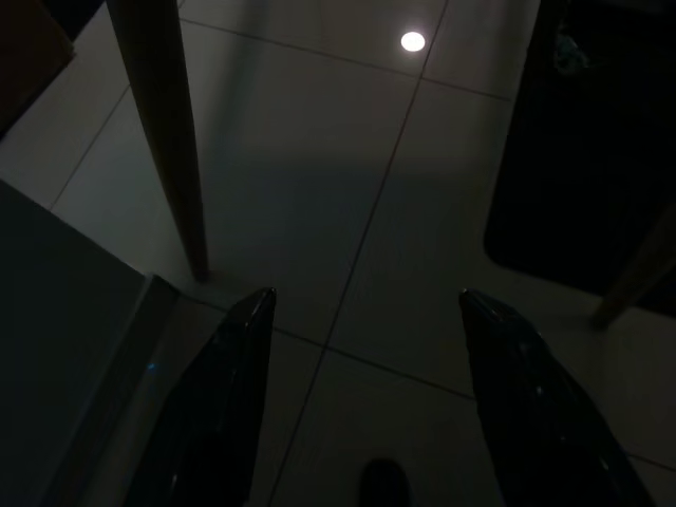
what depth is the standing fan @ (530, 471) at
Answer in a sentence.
I can't answer that: there isn't a standing fan in the photo.
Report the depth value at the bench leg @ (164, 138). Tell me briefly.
About 0.413 m.
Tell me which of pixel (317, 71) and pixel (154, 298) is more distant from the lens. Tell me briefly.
pixel (317, 71)
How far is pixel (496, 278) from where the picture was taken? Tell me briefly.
0.751 m or so.
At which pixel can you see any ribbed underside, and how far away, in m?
I can't tell, because I don't see any ribbed underside.
